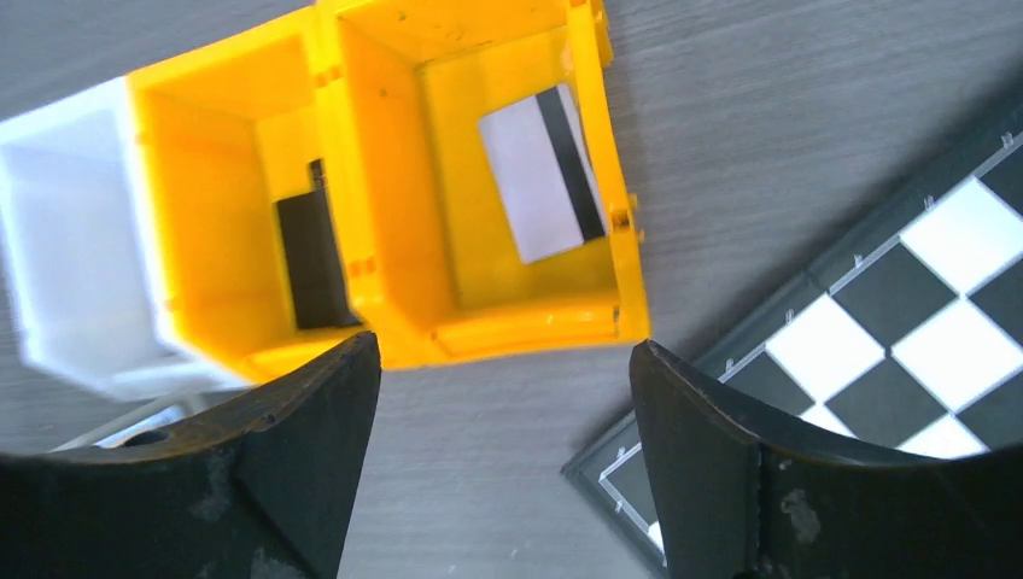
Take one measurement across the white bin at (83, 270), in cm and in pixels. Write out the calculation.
Real size ≈ 18.2 cm
Edge pixels: (31, 111), (143, 397)
Size in the image = √((143 - 31)² + (397 - 111)²) = 307 px
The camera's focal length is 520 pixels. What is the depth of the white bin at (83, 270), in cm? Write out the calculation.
Distance from the camera = focal length · real size / size in the image = 520 · 18.2 / 307 = 30.8 cm
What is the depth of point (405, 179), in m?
0.272
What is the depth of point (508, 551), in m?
0.316
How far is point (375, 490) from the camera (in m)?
0.340
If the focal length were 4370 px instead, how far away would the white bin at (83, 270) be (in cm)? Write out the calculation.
Distance from the camera = focal length · real size / size in the image = 4370 · 18.2 / 307 = 259.1 cm
